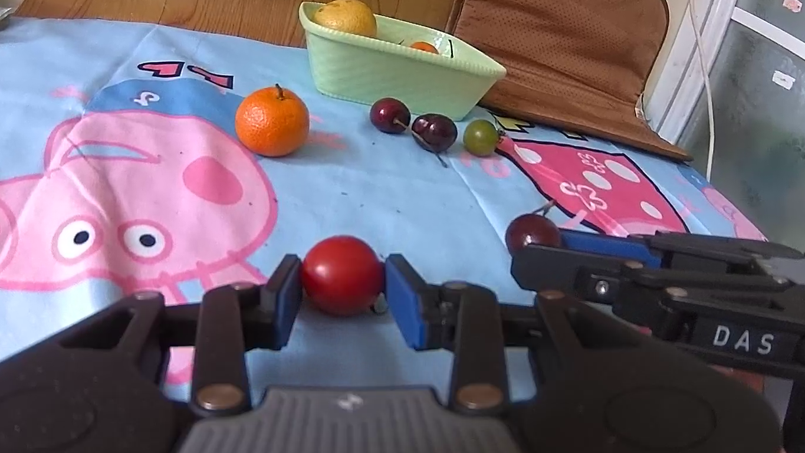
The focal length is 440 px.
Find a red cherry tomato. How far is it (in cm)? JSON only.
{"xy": [343, 275], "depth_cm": 14.6}
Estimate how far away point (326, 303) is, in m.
0.148
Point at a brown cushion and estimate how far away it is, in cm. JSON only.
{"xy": [575, 28], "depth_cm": 52.2}
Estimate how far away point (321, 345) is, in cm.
14.6
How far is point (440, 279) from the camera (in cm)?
19.0
